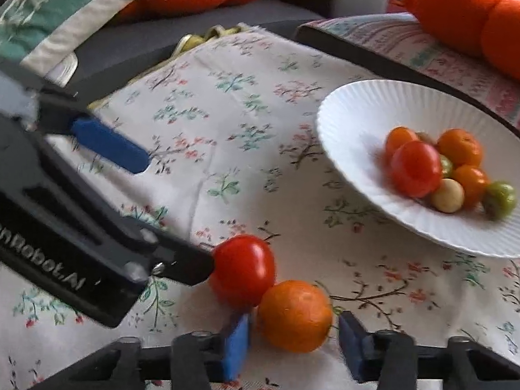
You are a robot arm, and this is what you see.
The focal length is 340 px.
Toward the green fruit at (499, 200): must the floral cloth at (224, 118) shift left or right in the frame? right
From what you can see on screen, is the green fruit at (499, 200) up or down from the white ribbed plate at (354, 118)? down
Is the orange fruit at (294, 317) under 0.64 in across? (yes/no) No.
